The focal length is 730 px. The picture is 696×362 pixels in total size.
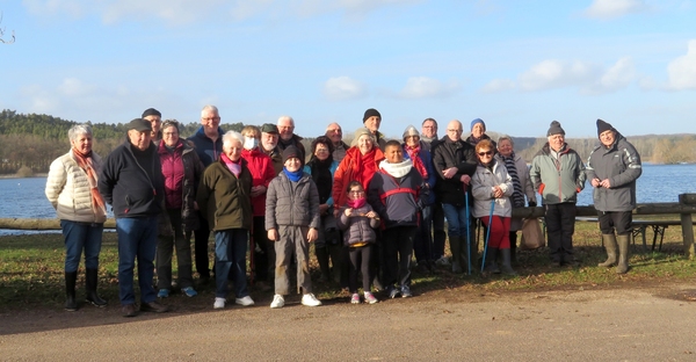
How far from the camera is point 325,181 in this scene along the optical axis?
28.7 feet

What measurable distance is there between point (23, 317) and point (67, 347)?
1744mm

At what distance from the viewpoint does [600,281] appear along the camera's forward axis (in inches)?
356

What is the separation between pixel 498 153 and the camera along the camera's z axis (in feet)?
34.2

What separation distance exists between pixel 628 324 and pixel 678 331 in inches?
17.1

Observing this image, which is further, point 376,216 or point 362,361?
point 376,216

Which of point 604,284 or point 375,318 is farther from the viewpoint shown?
point 604,284

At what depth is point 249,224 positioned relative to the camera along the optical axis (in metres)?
8.13

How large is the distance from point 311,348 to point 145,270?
8.65 ft

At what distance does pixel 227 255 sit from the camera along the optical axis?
8.05m

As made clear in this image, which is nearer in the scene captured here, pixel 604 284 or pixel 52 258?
pixel 604 284

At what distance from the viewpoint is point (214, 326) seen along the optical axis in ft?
22.5

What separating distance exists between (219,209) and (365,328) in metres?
2.31

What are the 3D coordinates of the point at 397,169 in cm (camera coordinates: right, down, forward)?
(57, -13, 839)

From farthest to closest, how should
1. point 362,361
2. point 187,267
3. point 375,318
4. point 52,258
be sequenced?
point 52,258 → point 187,267 → point 375,318 → point 362,361

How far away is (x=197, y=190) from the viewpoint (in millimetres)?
8148

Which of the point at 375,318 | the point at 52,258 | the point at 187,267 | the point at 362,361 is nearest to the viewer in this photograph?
the point at 362,361

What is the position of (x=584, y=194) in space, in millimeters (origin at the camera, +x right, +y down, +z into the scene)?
(12774, 722, 39281)

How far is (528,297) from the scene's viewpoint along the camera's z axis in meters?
8.01

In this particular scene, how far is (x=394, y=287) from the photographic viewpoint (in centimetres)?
840

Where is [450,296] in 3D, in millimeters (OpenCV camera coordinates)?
(1155, 1298, 8164)

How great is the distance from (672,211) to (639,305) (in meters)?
3.57

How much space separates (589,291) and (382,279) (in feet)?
7.90
